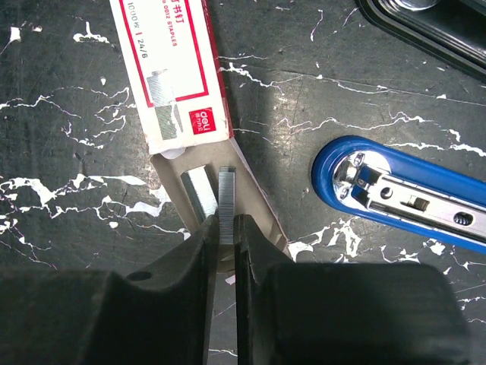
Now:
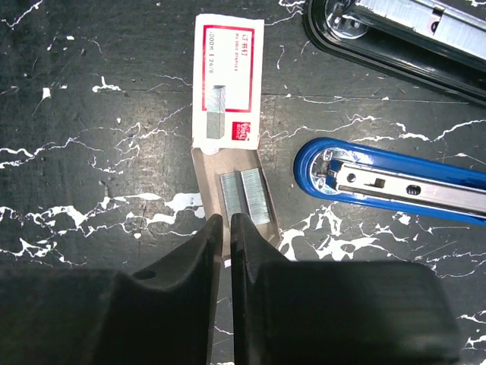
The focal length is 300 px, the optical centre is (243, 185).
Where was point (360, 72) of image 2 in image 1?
[415, 58]
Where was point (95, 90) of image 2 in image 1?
[76, 38]
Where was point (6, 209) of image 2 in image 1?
out of view
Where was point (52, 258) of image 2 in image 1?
[10, 238]
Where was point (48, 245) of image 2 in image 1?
[6, 221]
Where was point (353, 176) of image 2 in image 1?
[388, 190]
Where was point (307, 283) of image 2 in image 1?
on the gripper
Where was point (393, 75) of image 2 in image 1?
[458, 67]
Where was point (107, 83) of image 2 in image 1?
[92, 31]
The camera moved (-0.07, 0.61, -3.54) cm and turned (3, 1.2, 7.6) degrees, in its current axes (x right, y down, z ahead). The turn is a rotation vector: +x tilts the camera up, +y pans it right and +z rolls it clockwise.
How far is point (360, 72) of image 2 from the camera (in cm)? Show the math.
In image 1: (415, 58)
Lens distortion: small
Corrected for the turn = (415, 58) rotated by (-3, -1.2, -7.6) degrees = (387, 57)
Disparity in x = 387 - 360 = 27 px
Pixels from centre = 387 - 243 = 144 px
Depth = (focal length * move right - pixels from centre * move ahead) / disparity = (300 * (-0.07) - 144 * (-3.54)) / 27 = (-21 - (-509.76)) / 27 = 488.76 / 27 = 18.1 cm
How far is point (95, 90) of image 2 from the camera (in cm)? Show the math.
In image 1: (76, 38)
Lens distortion: small
Corrected for the turn = (76, 38) rotated by (-3, -1.2, -7.6) degrees = (55, 79)
Disparity in x = 55 - 95 = -40 px
Pixels from centre = 55 - 243 = -188 px
Depth = (focal length * move right - pixels from centre * move ahead) / disparity = (300 * (-0.07) - (-188) * (-3.54)) / (-40) = (-21 - 665.52) / (-40) = -686.52 / (-40) = 17.2 cm
